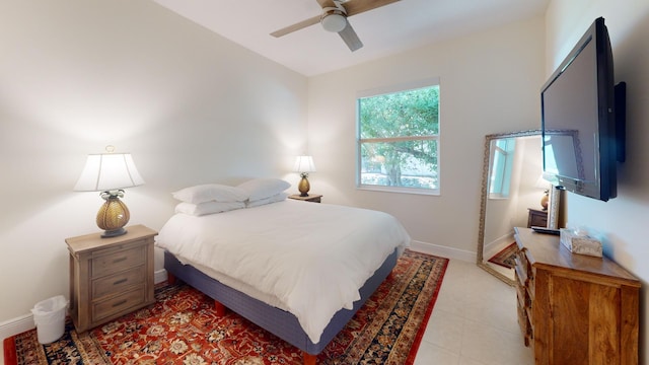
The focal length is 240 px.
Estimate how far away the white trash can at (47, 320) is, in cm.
165.0
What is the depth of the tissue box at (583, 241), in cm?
128.5
